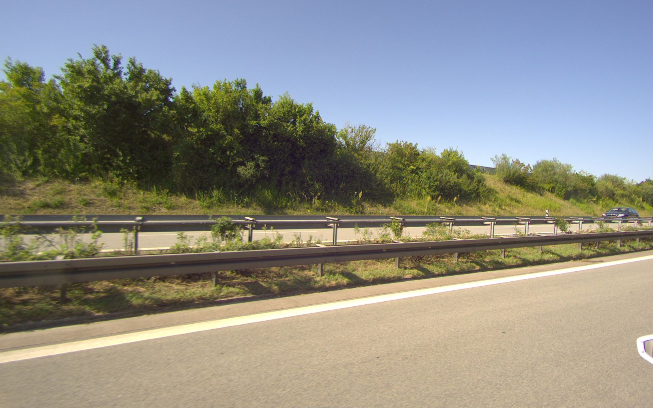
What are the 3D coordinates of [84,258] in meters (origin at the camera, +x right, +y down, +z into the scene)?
(-3.39, 0.69, 4.64)

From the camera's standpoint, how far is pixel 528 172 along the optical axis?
51.0 meters

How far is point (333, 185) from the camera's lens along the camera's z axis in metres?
27.8

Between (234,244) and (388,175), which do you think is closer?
(234,244)

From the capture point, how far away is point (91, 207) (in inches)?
704

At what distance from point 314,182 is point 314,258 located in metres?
19.7

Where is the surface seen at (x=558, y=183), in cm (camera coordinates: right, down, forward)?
(3530, -340, 5147)

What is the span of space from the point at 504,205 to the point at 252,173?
30756mm

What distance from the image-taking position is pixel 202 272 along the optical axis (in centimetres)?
518

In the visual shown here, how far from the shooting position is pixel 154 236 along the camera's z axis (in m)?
9.10

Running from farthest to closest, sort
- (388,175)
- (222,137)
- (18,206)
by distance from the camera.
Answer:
(388,175) > (222,137) > (18,206)

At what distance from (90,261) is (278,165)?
20704 millimetres

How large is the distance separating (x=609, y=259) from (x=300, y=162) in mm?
19772

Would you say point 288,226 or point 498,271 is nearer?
point 288,226

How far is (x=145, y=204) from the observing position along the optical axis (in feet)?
63.4

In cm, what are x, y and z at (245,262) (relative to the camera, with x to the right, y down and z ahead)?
(-135, 87, 539)

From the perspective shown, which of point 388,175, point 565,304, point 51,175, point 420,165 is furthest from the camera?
point 420,165

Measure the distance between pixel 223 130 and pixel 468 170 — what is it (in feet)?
95.8

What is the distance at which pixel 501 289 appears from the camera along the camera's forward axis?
20.7 ft

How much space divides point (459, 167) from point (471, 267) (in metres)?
32.8

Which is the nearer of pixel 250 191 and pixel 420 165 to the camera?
pixel 250 191

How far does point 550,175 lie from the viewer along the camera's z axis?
170 feet

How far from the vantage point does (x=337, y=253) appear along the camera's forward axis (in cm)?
634
